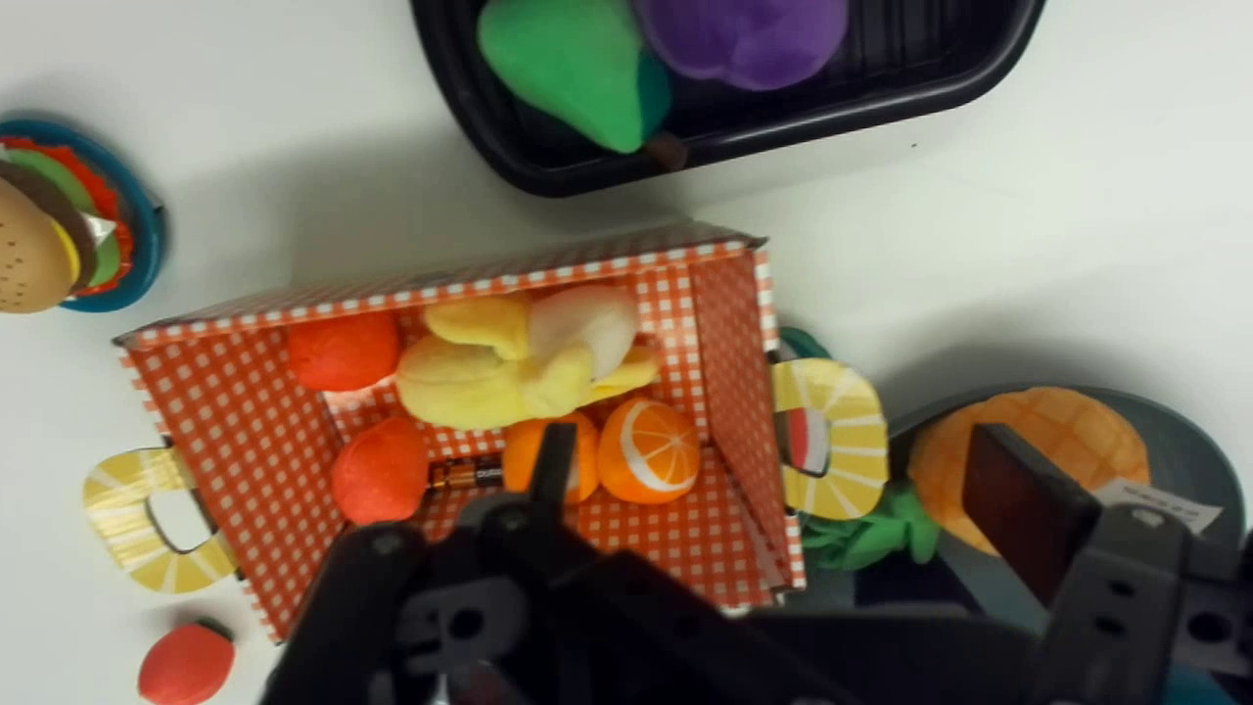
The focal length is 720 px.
### Estimate the soft-looking fruit at (650, 448)'s real width, not how big it looks in the image.
53mm

### From the camera, how far is the soft-looking fruit at (650, 448)?
365mm

### Checking: how far is the box at (258, 432) from the soft-looking fruit at (650, 448)?
195mm

### Where along the depth axis is the box at (258, 432), counting from the camera?
357mm

